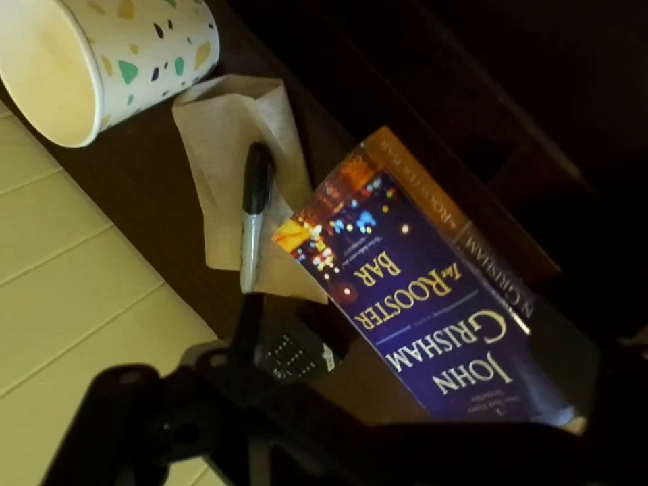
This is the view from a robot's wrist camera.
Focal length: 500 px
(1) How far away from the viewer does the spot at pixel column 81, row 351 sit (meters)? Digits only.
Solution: 0.438
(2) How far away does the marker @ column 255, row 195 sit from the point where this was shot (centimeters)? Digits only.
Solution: 35.3
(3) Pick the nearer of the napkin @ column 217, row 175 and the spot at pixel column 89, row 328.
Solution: napkin @ column 217, row 175
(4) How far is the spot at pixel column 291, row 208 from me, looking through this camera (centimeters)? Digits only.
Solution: 36.0
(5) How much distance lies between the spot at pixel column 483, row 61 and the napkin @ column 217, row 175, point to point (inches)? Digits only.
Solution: 11.6
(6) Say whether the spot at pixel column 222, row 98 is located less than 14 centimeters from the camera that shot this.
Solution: no
